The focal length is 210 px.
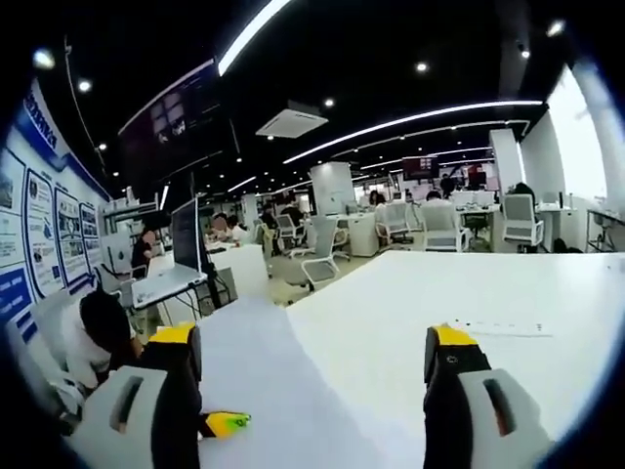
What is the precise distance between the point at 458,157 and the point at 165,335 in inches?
238.80

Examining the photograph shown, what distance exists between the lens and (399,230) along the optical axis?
11.104 feet

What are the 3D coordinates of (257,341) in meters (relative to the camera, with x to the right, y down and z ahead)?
(-0.061, 0.115, 0.200)

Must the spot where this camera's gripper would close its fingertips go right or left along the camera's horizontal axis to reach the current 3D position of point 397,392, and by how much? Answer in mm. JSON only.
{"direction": "right", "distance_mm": 125}

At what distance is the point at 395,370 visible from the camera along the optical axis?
289 millimetres

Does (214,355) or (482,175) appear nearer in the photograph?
(214,355)

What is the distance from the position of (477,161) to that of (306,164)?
4.65 m

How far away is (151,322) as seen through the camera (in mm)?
1898

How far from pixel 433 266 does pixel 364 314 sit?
1.360 ft

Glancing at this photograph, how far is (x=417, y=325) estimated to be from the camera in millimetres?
403

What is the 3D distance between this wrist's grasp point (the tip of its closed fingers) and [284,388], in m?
0.13

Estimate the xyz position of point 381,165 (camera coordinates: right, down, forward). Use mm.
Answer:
(1702, -1778, 4715)

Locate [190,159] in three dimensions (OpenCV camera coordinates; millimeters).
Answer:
(-415, -263, 576)

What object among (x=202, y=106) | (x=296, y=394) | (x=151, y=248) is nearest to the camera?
(x=296, y=394)

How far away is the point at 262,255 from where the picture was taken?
83.54 inches

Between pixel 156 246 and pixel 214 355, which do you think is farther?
pixel 156 246

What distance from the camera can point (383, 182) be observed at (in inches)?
184.56

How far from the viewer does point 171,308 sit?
1.38 meters

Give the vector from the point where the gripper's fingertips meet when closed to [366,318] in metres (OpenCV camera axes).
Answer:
(0.128, 0.154, 0.364)

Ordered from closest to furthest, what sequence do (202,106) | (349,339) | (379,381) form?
(379,381) → (349,339) → (202,106)

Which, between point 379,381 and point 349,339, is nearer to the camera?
point 379,381

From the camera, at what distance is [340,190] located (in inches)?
190.25

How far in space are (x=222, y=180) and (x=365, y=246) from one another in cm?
381.4

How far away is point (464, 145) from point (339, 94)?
3.79m

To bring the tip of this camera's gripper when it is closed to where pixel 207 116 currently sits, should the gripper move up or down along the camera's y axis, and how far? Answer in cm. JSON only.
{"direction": "up", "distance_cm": 43.3}

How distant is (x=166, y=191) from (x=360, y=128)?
15.416 feet

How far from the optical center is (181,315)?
1437 mm
